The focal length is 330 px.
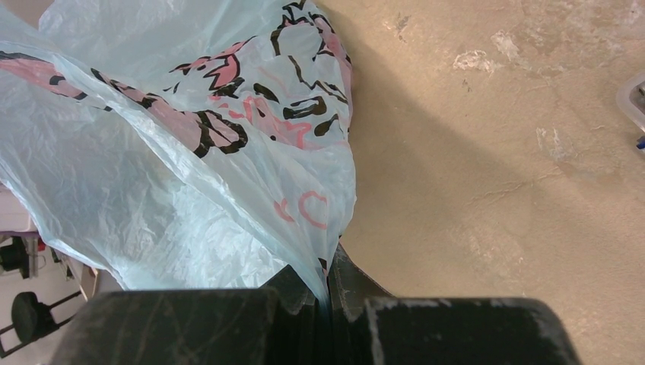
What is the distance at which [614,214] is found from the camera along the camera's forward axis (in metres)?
0.197

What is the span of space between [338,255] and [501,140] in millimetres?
172

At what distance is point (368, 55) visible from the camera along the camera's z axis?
0.277 m

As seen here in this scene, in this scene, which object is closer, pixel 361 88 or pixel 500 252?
pixel 500 252

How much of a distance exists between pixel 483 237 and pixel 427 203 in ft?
0.158

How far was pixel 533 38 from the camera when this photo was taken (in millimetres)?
207

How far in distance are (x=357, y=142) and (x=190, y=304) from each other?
0.276 meters

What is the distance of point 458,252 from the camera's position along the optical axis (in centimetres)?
25.9

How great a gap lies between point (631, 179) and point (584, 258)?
0.055 metres

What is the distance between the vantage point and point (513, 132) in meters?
0.222

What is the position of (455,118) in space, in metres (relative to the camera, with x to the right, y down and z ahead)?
(0.094, -0.051, 0.243)

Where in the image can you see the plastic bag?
(152, 205)

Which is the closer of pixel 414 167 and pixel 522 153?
pixel 522 153

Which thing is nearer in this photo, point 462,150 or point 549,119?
point 549,119

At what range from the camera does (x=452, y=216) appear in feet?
0.842

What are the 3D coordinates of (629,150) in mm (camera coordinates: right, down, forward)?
(173, -21, 188)

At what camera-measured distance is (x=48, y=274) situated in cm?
204.7

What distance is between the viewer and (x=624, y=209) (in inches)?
7.62
